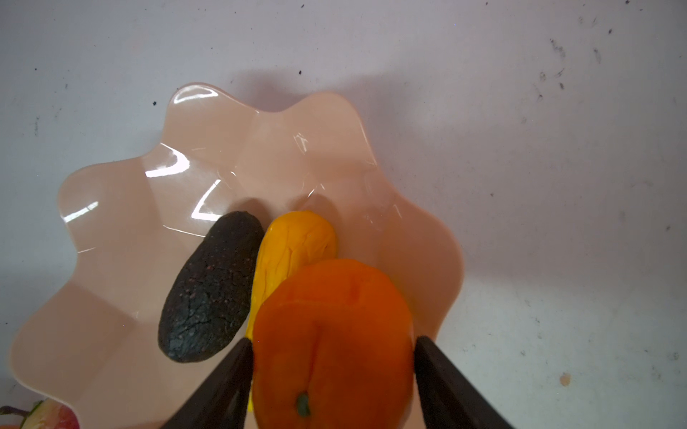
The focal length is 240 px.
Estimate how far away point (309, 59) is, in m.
0.22
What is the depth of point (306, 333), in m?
0.08
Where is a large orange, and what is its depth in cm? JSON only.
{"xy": [325, 385], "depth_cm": 7.7}
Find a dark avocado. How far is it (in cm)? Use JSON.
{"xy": [206, 307], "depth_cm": 14.2}
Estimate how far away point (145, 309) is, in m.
0.18
